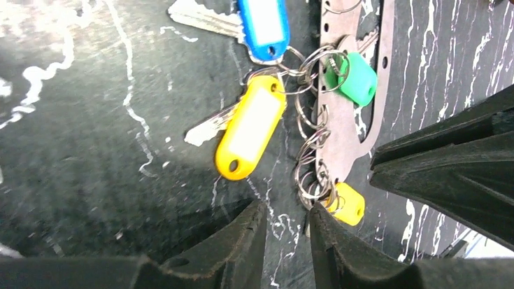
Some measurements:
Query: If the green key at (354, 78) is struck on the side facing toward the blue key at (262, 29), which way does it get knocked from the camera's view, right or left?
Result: right
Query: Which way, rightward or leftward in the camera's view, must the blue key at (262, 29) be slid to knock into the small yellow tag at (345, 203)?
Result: rightward
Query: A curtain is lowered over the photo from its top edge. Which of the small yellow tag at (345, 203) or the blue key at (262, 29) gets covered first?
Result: the blue key
